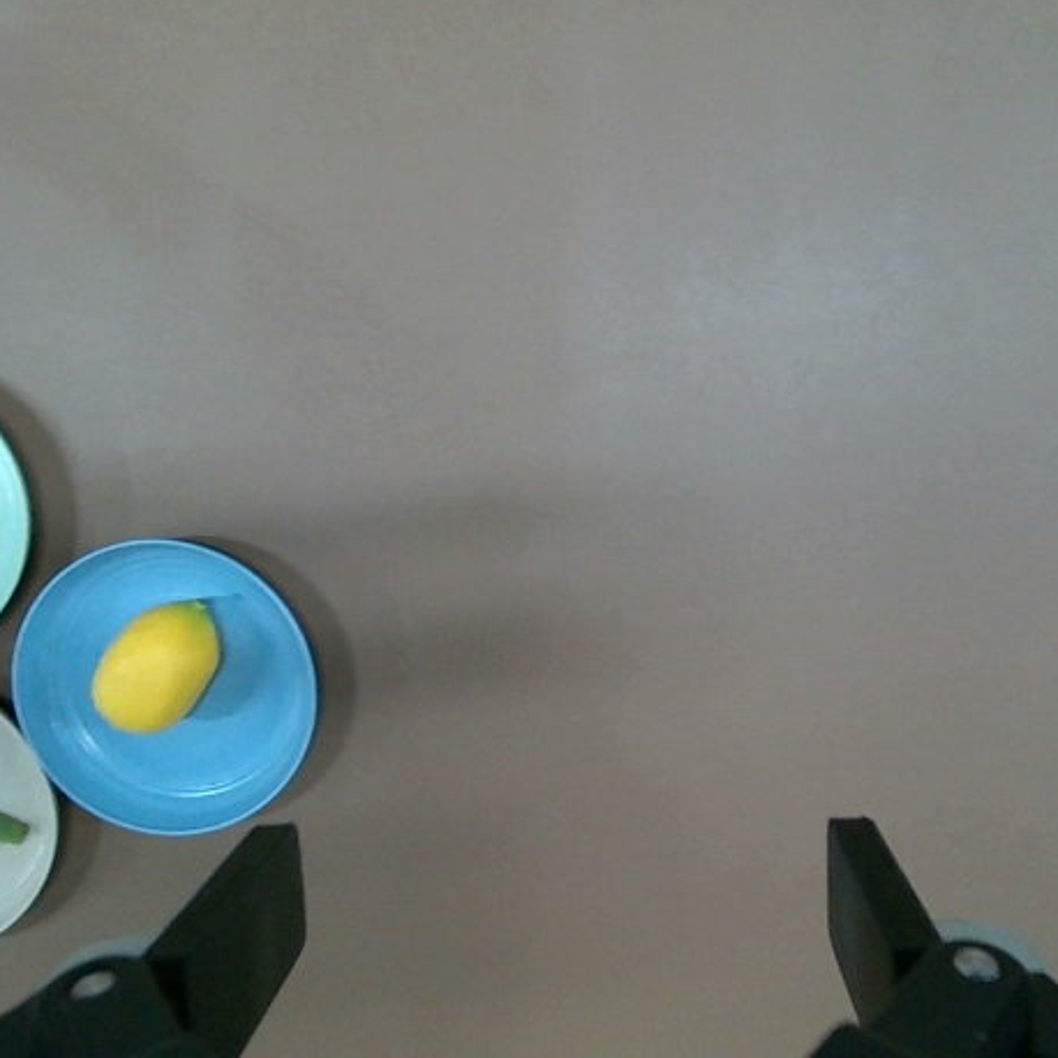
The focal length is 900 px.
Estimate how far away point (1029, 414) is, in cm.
55.7
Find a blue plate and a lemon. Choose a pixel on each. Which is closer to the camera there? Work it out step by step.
Blue plate: at (252, 735), depth ≈ 58.9 cm
Lemon: at (155, 664), depth ≈ 53.1 cm
Depths: 53.1 < 58.9
Closer to the camera: lemon
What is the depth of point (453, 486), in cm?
57.2
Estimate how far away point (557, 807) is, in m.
0.60
